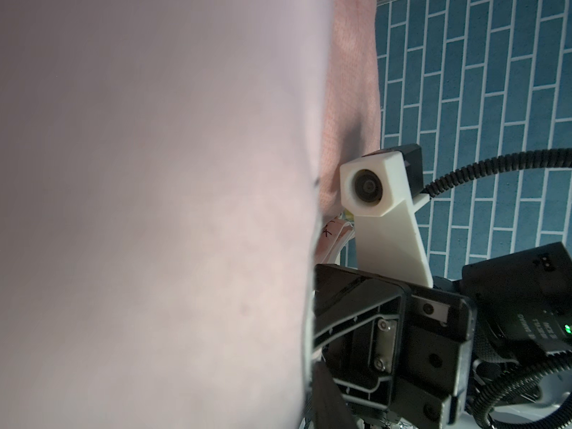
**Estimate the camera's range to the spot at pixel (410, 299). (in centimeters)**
13.4 cm

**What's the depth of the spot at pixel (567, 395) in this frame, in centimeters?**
18.4 cm

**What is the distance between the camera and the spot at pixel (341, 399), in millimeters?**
69 mm

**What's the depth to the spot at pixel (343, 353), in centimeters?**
13.4 cm

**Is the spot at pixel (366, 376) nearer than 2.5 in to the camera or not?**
no

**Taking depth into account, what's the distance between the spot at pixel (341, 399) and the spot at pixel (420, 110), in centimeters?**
67.9 cm

